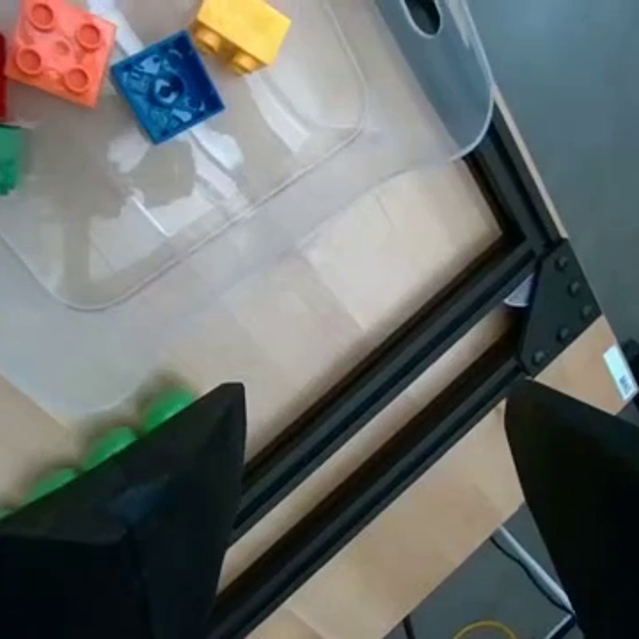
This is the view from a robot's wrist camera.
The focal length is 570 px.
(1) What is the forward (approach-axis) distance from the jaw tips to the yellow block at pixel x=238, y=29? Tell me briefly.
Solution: Something like 0.143 m.
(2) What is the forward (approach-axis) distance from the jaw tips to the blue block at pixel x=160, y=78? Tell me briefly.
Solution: Something like 0.149 m.
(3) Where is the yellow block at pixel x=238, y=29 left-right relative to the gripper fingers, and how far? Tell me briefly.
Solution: Just about 0.042 m left.
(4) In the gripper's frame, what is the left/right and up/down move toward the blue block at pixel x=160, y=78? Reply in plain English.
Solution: 0.075 m left and 0.066 m up to line up with the blue block at pixel x=160, y=78.
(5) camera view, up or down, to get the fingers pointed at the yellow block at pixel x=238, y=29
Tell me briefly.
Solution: Go up.
